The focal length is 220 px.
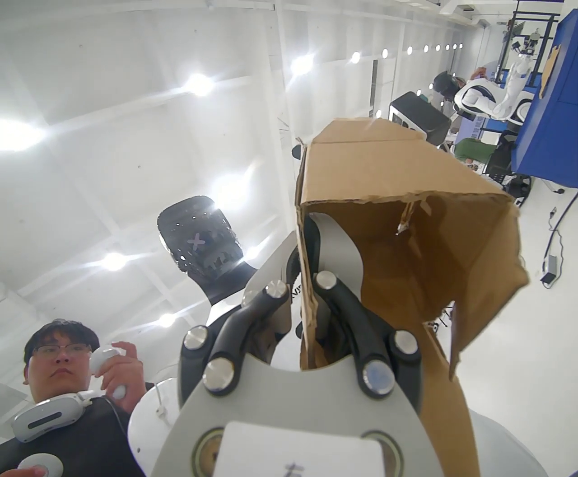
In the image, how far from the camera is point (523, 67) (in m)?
1.331

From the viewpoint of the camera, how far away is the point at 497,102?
152.0cm

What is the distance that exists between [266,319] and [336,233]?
5.1cm

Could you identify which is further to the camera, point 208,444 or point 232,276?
point 232,276

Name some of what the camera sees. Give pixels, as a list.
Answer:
- carton (406, 212)

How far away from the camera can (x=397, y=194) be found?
3.43 inches

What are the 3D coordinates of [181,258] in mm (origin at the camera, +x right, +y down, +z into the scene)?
(-268, 72, 488)

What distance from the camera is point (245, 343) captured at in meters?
0.071

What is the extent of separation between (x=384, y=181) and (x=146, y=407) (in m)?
0.459

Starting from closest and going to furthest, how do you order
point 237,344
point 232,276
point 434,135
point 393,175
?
point 237,344
point 393,175
point 434,135
point 232,276

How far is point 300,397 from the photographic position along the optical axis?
0.176 ft

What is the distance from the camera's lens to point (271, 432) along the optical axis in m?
0.047

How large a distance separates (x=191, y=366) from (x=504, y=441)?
517 mm

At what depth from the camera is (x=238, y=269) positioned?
524 millimetres

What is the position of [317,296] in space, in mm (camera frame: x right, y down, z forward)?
(8, 27, 85)

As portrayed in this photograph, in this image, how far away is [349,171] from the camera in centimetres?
10.3

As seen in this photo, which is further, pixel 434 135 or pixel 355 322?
pixel 434 135

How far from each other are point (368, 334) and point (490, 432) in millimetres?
485
